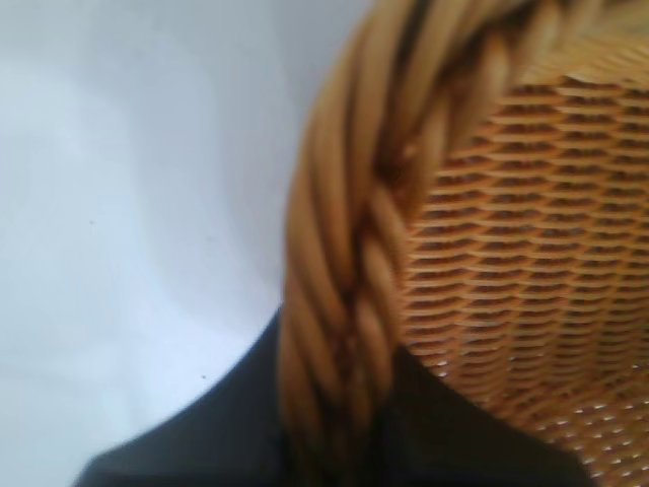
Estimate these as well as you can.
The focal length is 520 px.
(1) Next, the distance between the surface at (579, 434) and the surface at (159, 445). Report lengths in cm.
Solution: 18.3 centimetres
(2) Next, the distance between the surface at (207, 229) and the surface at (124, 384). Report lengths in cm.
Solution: 6.5 centimetres
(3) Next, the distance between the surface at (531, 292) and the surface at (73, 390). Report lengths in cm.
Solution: 16.2 centimetres
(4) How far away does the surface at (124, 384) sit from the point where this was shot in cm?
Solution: 18.1 centimetres
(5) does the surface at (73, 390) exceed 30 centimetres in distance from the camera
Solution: no
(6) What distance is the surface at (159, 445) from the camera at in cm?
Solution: 6.2 centimetres
